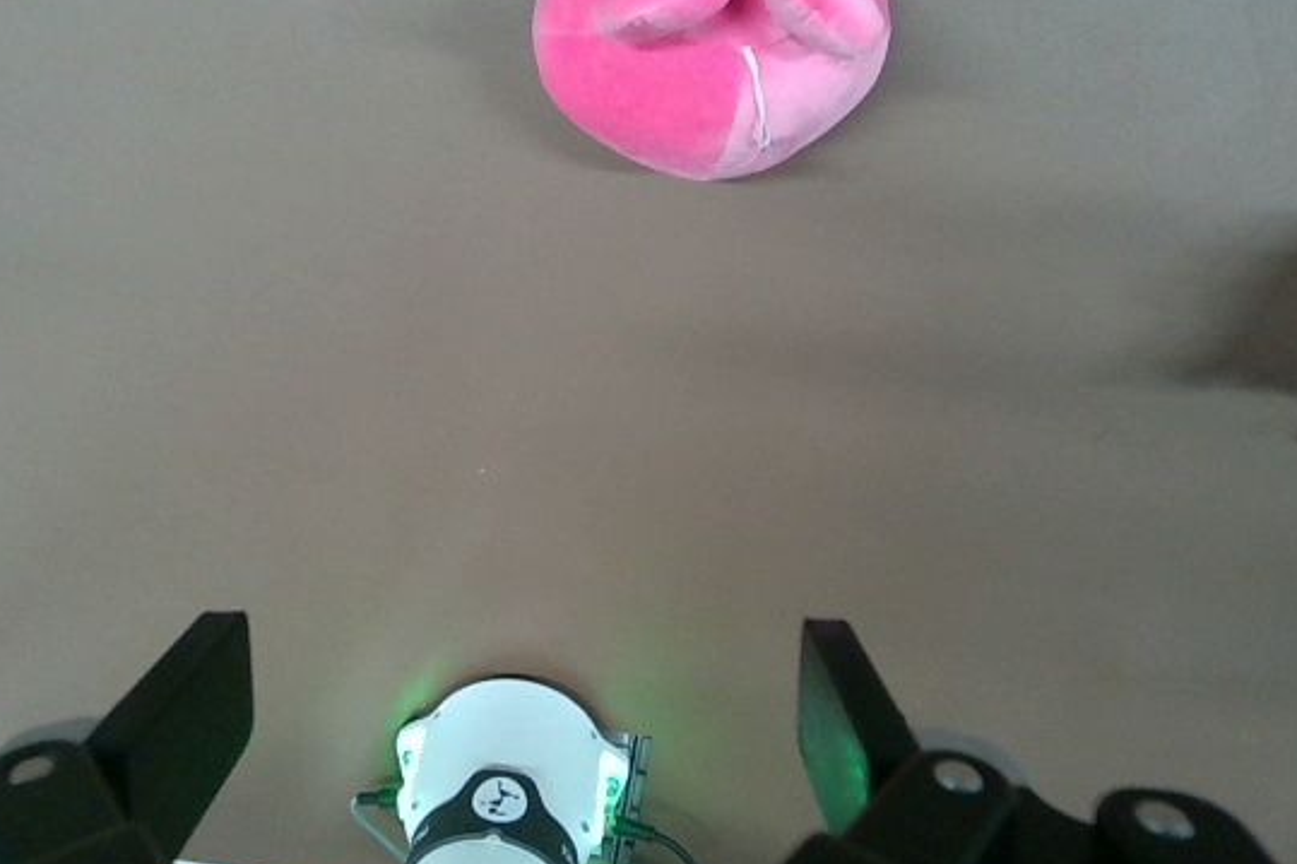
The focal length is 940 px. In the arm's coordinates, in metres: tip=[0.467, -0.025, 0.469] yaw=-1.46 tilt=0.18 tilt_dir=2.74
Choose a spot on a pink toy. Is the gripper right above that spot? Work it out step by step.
Pink toy: pixel (713, 15)
Spot straight below the gripper: (629, 252)
Offset right in the picture: about 0.045 m
Offset up in the picture: about 0.133 m
Picture right, in the arm's axes = (cos(yaw), sin(yaw)) = (cos(-1.46), sin(-1.46)) = (0.111, -0.994)
Picture up, in the arm's axes = (-sin(yaw), cos(yaw)) = (0.994, 0.111)
Move = offset right * picture right + offset up * picture up = 0.045 * (0.111, -0.994) + 0.133 * (0.994, 0.111) = (0.137, -0.030) m
Goal = tip + move = (0.467, -0.025) + (0.137, -0.030) = (0.604, -0.055) m
Length of the move = sqrt(0.137^2 + (-0.030)^2) = 0.140 m
Lined up (within 0.02 m)? 0.140 >= 0.02, so no
